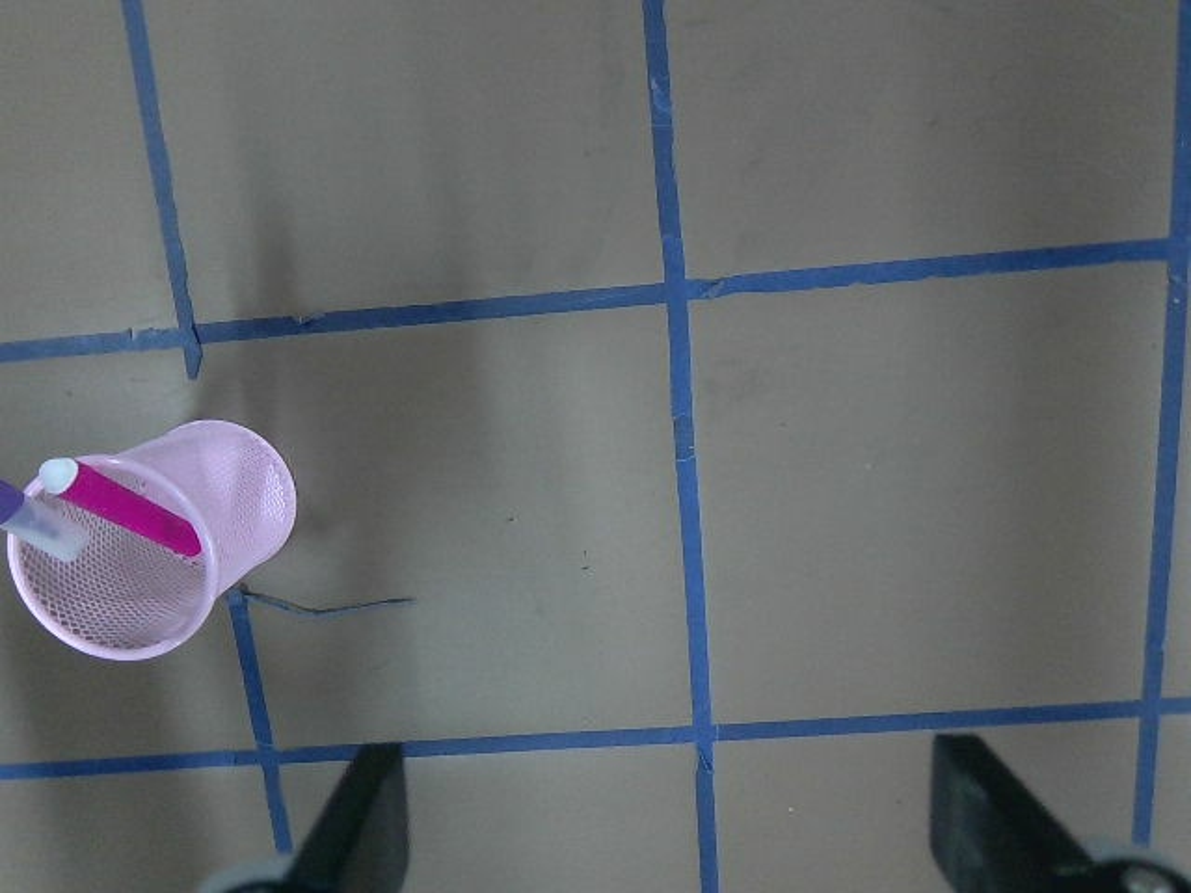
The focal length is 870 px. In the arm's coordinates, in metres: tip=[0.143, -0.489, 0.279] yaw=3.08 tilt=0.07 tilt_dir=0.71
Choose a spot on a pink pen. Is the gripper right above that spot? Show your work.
Pink pen: pixel (67, 479)
Going straight down, the gripper lands at: (651, 470)
Offset right in the picture ≈ -0.226 m
Offset up in the picture ≈ 0.022 m
Picture right, in the arm's axes = (cos(yaw), sin(yaw)) = (cos(3.08), sin(3.08)) = (-0.998, 0.062)
Picture up, in the arm's axes = (-sin(yaw), cos(yaw)) = (-0.062, -0.998)
Move = offset right × picture right + offset up × picture up = -0.226 × (-0.998, 0.062) + 0.022 × (-0.062, -0.998) = (0.224, -0.036) m
Target = tip + move = (0.143, -0.489) + (0.224, -0.036) = (0.367, -0.525) m
Distance to move = √(0.224² + (-0.036)²) = 0.227 m
Lined up (within 0.02 m)? 0.227 ≥ 0.02, so no
